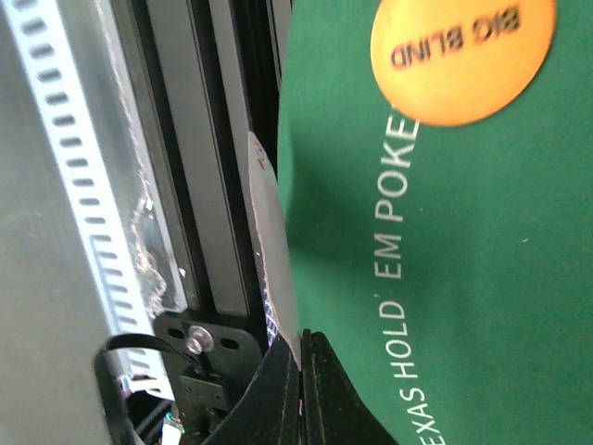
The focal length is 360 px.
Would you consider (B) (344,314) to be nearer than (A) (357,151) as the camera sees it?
No

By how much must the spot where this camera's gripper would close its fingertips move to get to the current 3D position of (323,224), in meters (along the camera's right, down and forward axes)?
(0.010, -0.033, 0.052)

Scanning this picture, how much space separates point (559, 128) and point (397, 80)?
0.049 meters

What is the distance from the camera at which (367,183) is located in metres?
0.134

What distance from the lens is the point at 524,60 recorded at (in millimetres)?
100

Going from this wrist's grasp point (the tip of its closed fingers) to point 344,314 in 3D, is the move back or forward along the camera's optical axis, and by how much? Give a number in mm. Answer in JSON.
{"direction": "forward", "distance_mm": 63}

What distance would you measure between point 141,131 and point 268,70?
6.9 centimetres

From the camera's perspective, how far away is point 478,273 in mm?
128

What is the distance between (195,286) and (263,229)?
106mm

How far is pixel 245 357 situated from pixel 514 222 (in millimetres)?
140

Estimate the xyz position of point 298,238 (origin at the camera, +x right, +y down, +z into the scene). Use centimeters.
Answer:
(0.2, 0.7, 15.4)

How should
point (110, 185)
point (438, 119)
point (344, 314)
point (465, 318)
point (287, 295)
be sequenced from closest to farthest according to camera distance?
point (287, 295), point (438, 119), point (465, 318), point (344, 314), point (110, 185)

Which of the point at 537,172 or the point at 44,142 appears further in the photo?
the point at 44,142

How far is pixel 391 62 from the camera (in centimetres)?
11.3

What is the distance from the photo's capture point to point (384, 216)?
135mm

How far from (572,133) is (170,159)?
15.3cm

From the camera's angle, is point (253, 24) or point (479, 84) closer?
point (479, 84)

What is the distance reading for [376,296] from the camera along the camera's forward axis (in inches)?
5.84

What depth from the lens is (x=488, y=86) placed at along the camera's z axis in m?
0.105

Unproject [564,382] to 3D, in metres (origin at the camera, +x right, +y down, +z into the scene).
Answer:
(0.098, 0.058, 0.129)

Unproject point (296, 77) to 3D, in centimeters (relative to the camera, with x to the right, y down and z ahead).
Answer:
(0.0, -5.3, 13.1)

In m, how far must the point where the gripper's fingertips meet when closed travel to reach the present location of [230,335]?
0.101

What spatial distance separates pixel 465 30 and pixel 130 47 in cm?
13.3

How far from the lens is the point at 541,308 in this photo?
124 millimetres

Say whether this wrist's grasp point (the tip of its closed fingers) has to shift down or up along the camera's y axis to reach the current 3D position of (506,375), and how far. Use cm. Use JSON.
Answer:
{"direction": "down", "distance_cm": 2.5}

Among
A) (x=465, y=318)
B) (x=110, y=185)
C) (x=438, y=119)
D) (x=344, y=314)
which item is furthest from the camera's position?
(x=110, y=185)

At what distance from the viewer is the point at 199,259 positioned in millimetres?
187
